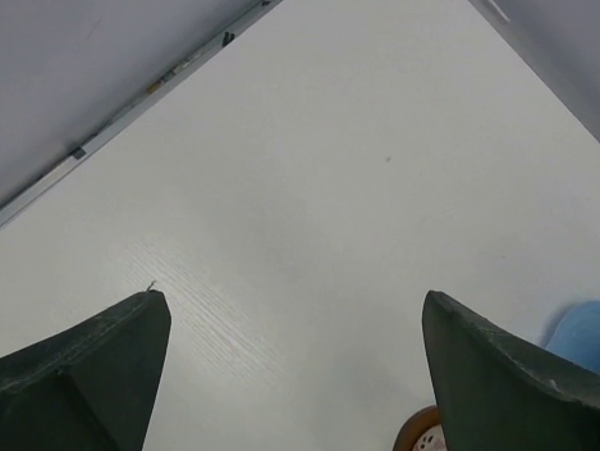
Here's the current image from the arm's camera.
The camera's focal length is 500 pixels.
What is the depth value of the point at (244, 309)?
Close to 44cm.
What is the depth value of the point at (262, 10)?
Close to 54cm.
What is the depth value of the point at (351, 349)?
Close to 46cm.
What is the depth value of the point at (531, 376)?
Close to 8cm.
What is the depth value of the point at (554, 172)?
Close to 59cm.
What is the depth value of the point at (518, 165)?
Close to 58cm.
